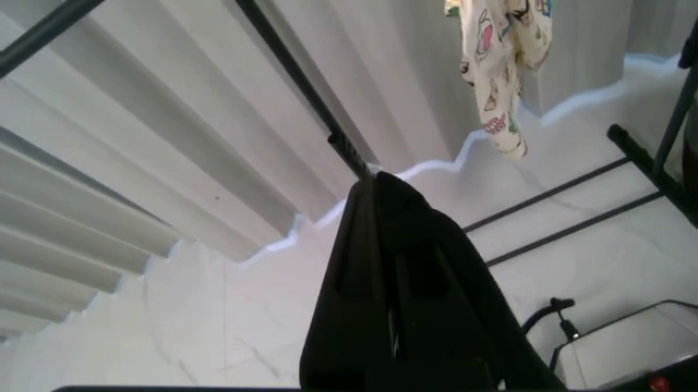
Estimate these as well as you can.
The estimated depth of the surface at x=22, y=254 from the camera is 152.0cm.
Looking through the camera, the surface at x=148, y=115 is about 102.1cm away.
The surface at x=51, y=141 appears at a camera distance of 99.7cm.
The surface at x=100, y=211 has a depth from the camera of 149.3cm.
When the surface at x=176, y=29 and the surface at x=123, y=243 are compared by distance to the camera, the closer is the surface at x=176, y=29.
